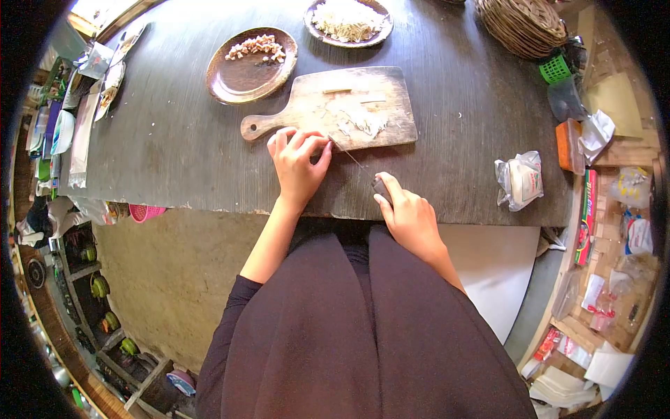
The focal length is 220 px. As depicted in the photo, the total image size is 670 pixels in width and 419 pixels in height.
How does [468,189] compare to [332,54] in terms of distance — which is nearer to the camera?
[332,54]

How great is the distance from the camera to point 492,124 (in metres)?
0.385

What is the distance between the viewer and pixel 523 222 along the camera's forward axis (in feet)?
1.426

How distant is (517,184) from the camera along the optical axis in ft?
1.248

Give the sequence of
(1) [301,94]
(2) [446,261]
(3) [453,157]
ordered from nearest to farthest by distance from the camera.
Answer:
1. (2) [446,261]
2. (1) [301,94]
3. (3) [453,157]

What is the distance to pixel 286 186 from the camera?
338 millimetres

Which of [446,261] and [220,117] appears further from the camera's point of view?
[220,117]

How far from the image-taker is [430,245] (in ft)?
0.936

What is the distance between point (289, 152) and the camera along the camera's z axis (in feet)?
1.021

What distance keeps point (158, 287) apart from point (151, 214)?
31.91 inches

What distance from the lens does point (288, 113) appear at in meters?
0.354

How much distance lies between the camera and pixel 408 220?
0.292 metres

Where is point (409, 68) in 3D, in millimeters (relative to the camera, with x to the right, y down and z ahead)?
(147, -289, 366)

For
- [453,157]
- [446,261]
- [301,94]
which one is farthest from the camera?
[453,157]

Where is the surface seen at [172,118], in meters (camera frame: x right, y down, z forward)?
(-0.383, -0.204, 0.357)

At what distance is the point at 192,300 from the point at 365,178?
1.871 meters

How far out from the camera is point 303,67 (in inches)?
14.16

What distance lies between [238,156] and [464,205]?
0.468 metres

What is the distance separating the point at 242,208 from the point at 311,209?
13.6 centimetres

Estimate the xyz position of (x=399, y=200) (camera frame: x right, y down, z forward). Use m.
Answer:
(0.087, -0.009, 0.302)

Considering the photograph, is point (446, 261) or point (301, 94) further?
point (301, 94)

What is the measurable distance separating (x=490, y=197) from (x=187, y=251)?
1.903 m

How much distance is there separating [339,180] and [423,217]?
0.164 m
